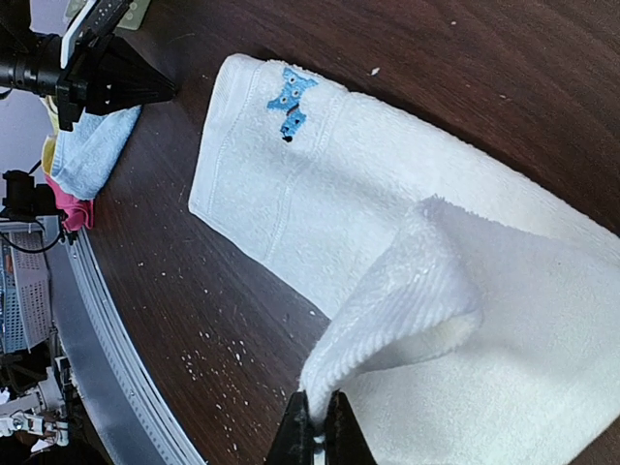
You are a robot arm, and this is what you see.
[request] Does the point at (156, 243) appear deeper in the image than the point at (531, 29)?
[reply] Yes.
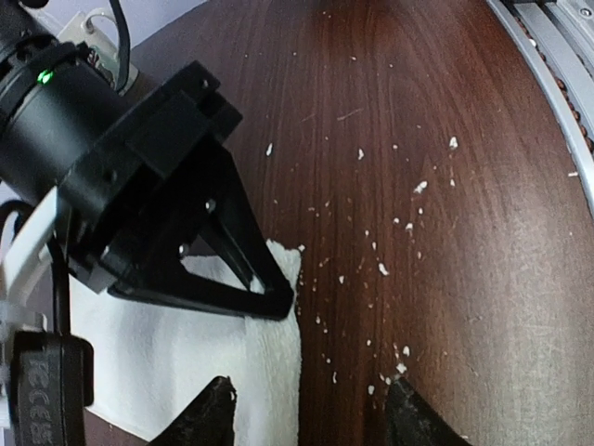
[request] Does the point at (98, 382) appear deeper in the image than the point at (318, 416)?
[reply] Yes.
